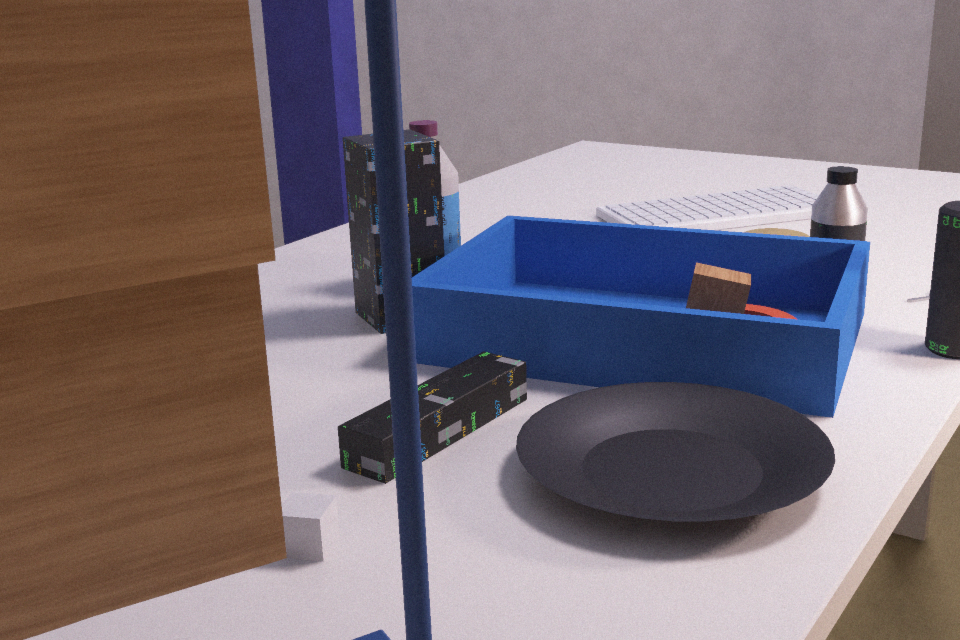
Question: What's the distance to the keyboard at column 716, row 209 from the camera position?
Answer: About 146.0 centimetres.

Question: Hey, which is nearer the camera, the plate at column 675, row 451 or the cube at column 718, row 289?
Answer: The plate.

Question: Out of pixel column 213, row 335 and pixel column 421, row 277, which is closer in?
Answer: Pixel column 213, row 335.

Question: The box at column 440, row 413 from the plate at column 675, row 451, distance?
Answer: About 17.8 centimetres.

Question: Does the box at column 440, row 413 fall at a range of less than 100 centimetres from the camera? Return a boolean.
Answer: True

Question: Which is closest to the camera between pixel column 111, row 222 and pixel column 667, row 503?
Answer: Pixel column 111, row 222.

